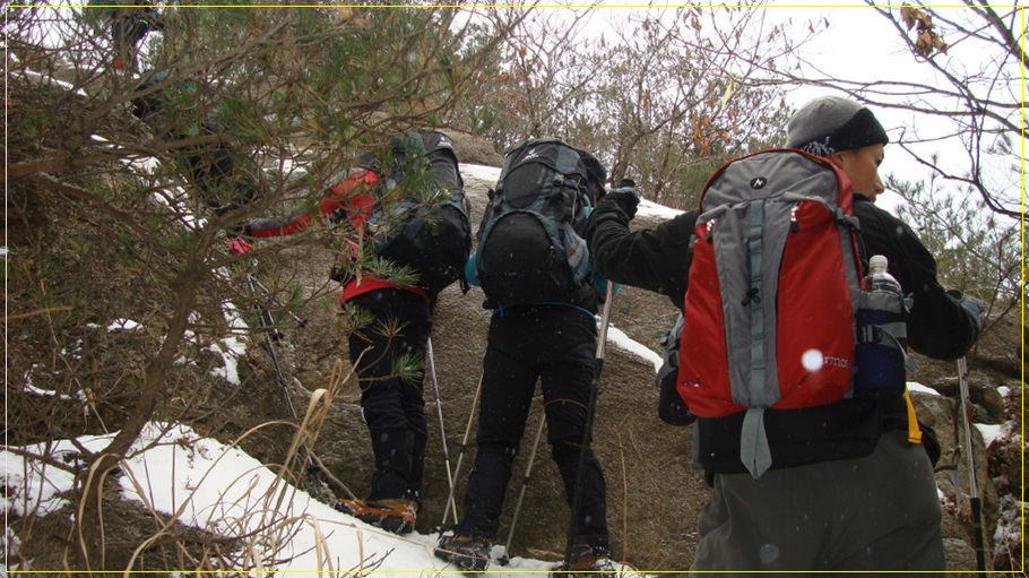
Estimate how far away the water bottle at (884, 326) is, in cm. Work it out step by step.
Opposite edges: (882, 255), (881, 396)
True size ≈ 37.3 cm
Size in the image = √((882 − 881)² + (396 − 255)²) = 141 px
Focal length ≈ 740 px
Depth = focal length × true size / size in the image = 740 × 37.3 / 141 = 195.8 cm
